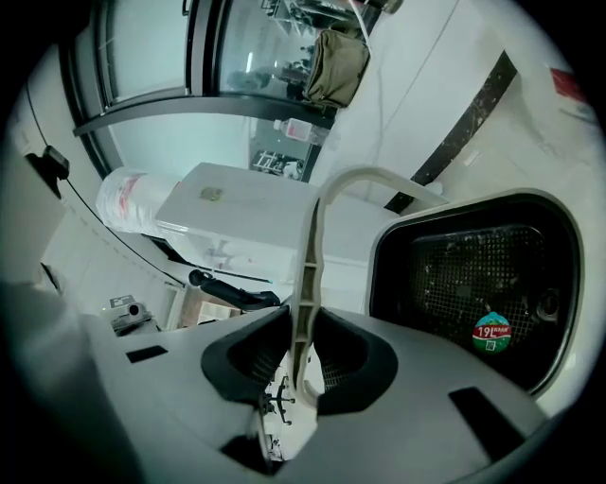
Depth reading at pixel x=242, y=128? No need to be exact. Answer in a sentence.
Answer: That's 24 inches.
Which lies at the greater depth: pixel x=214, y=283 or the handle seen at x=305, y=274? Answer in a sentence.
Answer: My answer is pixel x=214, y=283.
How far is pixel x=199, y=302 from me, looking through this camera? No need to be exact. Tell me briefly.
Answer: Approximately 111 inches.
What depth does the camera see pixel x=234, y=137 at? No need to be exact. Tell me briefly.
Answer: 25 inches from the camera.
I'd like the distance from the camera to pixel x=181, y=303. No need to be exact. Tell me briefly.
Answer: About 103 inches.
Give me the depth of pixel x=236, y=246. No need to be exact. Answer in a sentence.
Answer: I'd say 14 inches.
the depth at pixel x=235, y=216? No need to be exact. Tell me briefly.
Answer: About 14 inches.
